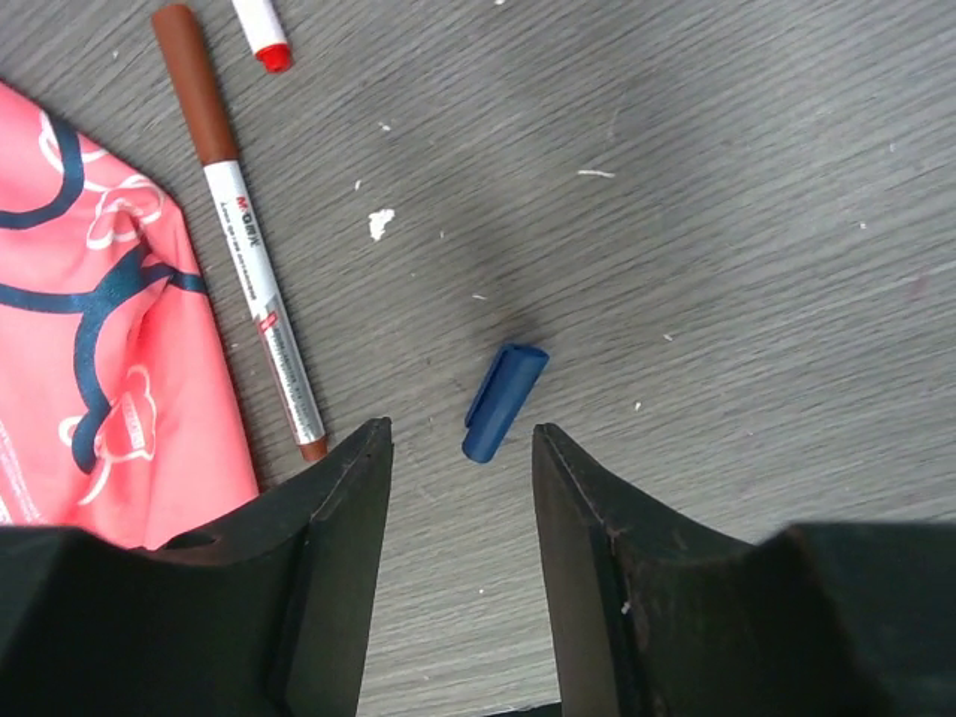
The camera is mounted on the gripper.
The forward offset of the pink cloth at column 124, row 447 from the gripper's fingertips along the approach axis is two centimetres.
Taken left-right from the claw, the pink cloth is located twelve centimetres left.
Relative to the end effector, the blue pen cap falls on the right.
